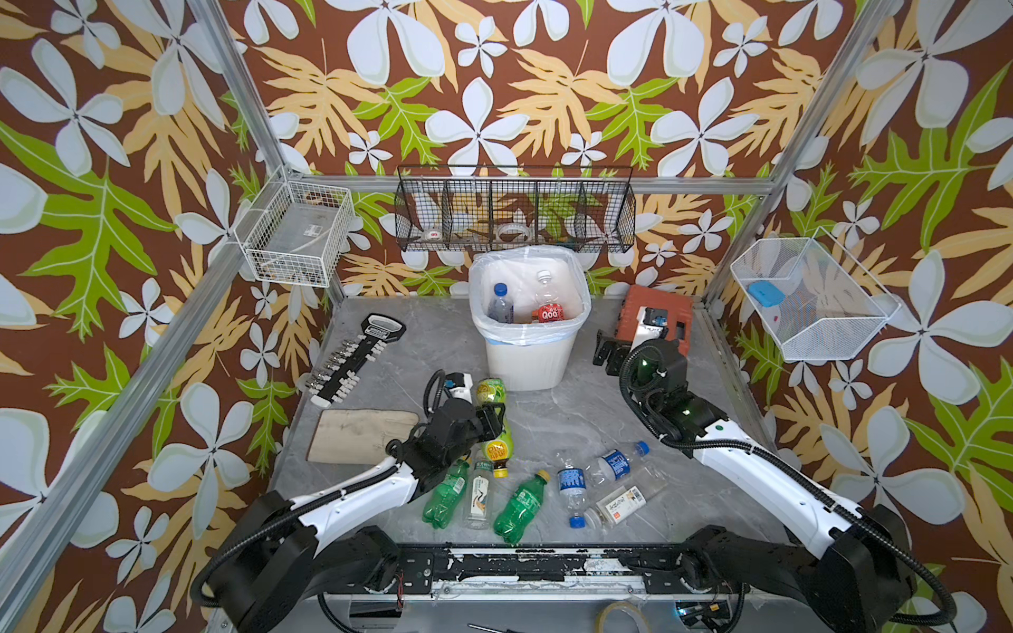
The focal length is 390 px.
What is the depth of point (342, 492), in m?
0.491
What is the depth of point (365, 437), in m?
0.921
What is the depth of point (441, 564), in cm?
77.1
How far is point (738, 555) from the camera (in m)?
0.579
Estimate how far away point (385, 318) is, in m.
1.154
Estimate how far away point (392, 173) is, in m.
0.940
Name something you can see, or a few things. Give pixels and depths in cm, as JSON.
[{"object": "white wire basket", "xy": [294, 233], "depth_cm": 86.5}, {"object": "black base rail", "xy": [435, 571], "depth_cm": 76.3}, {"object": "blue cap water bottle", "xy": [614, 464], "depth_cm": 84.3}, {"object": "black screwdriver bit holder", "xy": [328, 386], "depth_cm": 101.4}, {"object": "clear tape roll", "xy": [511, 230], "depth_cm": 99.7}]
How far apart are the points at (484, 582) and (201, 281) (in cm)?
76.3
